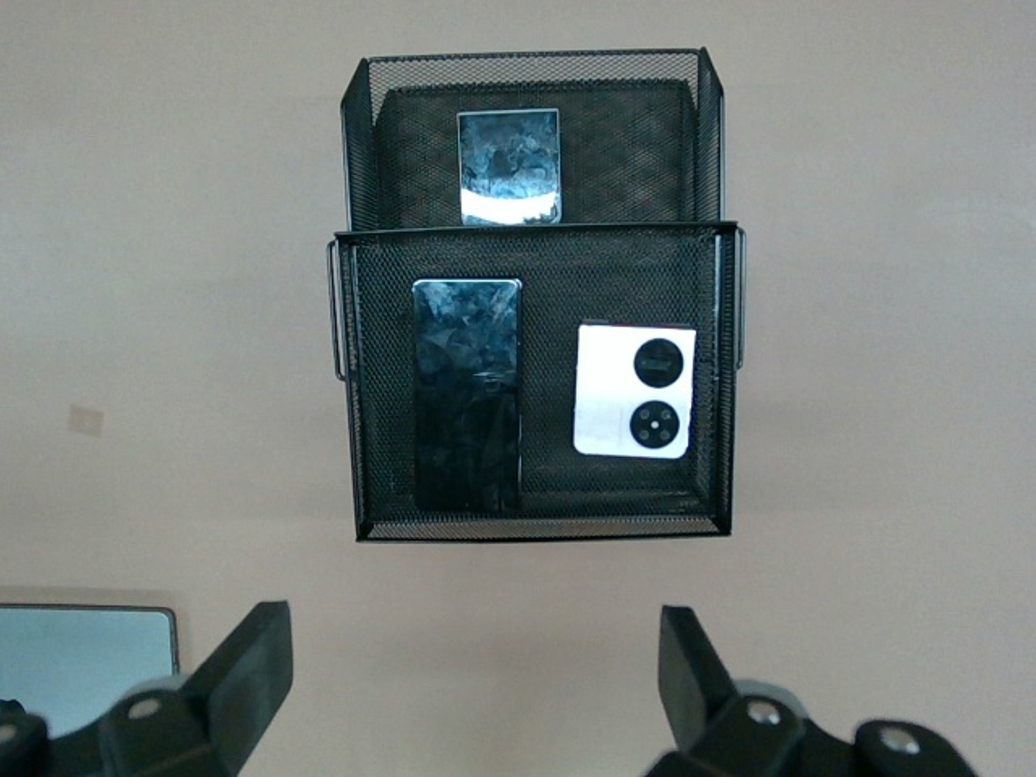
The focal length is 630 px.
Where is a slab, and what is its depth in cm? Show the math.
Position in the image: (467, 397)
Opposite edges: (467, 279), (467, 509)
Span in pixels = 509 - 279 = 230 px
Real span: about 15.6 cm
Distance from the camera = focal length * real span / span in pixels = 630 * 15.6 / 230 = 42.7 cm
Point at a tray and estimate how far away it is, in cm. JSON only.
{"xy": [534, 232], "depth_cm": 39.7}
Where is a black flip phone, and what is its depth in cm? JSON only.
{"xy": [510, 167], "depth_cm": 44.7}
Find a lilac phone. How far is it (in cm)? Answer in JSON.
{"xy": [635, 390], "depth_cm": 40.3}
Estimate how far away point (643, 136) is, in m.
0.517
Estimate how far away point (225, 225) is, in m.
0.533
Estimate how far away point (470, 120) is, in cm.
44.0
